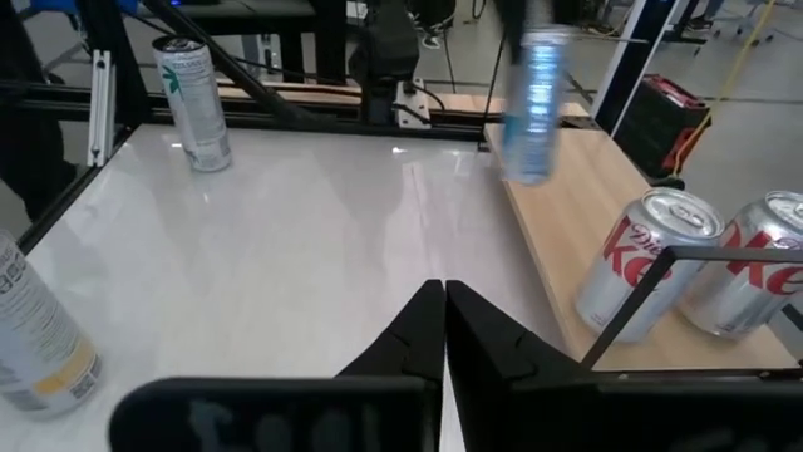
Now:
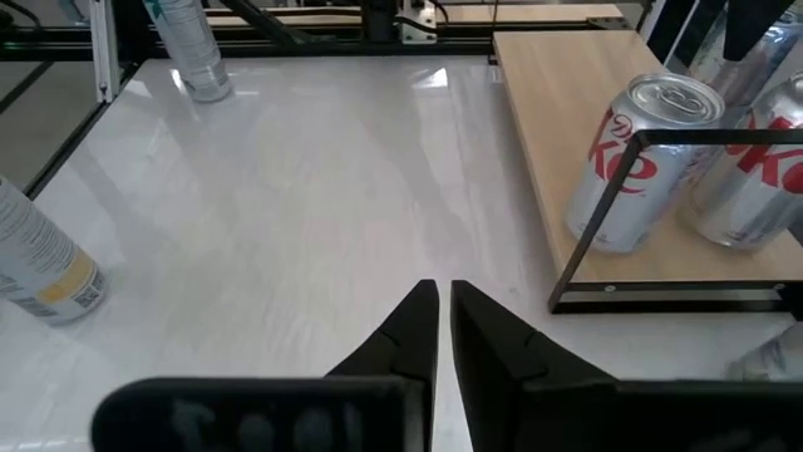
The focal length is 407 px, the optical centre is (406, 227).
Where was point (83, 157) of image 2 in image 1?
[71, 224]
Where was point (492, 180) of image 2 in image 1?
[494, 263]
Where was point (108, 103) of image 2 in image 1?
[99, 167]
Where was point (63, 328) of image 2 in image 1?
[48, 423]
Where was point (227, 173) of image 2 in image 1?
[232, 248]
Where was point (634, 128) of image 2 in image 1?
[653, 238]
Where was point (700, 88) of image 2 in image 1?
[702, 205]
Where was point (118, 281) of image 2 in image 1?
[113, 365]
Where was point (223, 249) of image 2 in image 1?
[232, 330]
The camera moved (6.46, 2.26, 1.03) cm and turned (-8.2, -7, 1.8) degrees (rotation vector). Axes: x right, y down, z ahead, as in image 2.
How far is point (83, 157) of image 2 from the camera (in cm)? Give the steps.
In image 1: (71, 224)
Lens distortion: small
Corrected for the turn = (71, 224) rotated by (8.2, 7, -1.8) degrees = (144, 177)
Parallax in x = 144 - 83 = 61 px
Pixels from centre = 144 - 406 = -262 px
Depth = (focal length * move right - pixels from centre * move ahead) / parallax = (407 * 6.46 - (-262) * 1.03) / 61 = (2629.22 - (-269.86)) / 61 = 2899.08 / 61 = 47.5 cm
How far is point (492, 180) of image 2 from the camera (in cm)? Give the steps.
In image 1: (494, 263)
Lens distortion: small
Corrected for the turn = (494, 263) rotated by (8.2, 7, -1.8) degrees = (548, 201)
Parallax in x = 548 - 492 = 56 px
Pixels from centre = 548 - 406 = 142 px
Depth = (focal length * move right - pixels from centre * move ahead) / parallax = (407 * 6.46 - 142 * 1.03) / 56 = (2629.22 - 146.26) / 56 = 2482.96 / 56 = 44.3 cm
